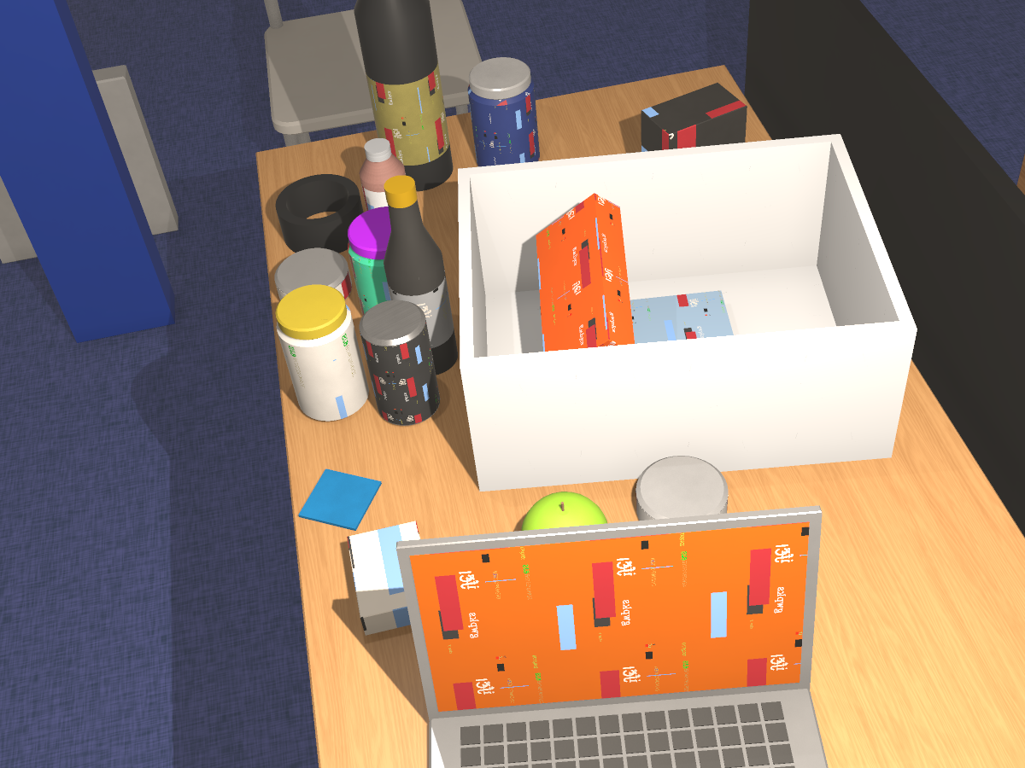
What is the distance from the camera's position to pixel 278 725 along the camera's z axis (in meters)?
2.034

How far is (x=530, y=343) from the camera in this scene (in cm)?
135.4

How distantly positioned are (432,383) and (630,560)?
0.395 m

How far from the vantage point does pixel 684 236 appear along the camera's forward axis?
4.488 ft

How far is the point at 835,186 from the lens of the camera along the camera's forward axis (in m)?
1.283

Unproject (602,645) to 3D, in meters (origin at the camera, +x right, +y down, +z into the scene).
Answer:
(0.072, 0.208, 0.988)

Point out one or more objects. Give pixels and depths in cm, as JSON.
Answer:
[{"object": "can", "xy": [313, 271], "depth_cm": 142.1}]

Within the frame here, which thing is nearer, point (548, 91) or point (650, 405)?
point (650, 405)

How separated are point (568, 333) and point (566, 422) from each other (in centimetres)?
8.6

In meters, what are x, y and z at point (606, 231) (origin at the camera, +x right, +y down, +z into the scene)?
(0.090, -0.146, 1.195)

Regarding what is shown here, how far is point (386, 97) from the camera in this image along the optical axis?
1.478 metres

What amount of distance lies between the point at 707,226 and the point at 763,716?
22.18 inches

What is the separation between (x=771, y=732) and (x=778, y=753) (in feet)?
0.062

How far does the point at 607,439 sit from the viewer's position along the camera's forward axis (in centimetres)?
116.9

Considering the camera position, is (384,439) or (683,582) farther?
(384,439)

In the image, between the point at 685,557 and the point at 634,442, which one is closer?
the point at 685,557

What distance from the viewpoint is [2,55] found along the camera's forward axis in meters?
2.252

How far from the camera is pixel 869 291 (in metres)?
1.186
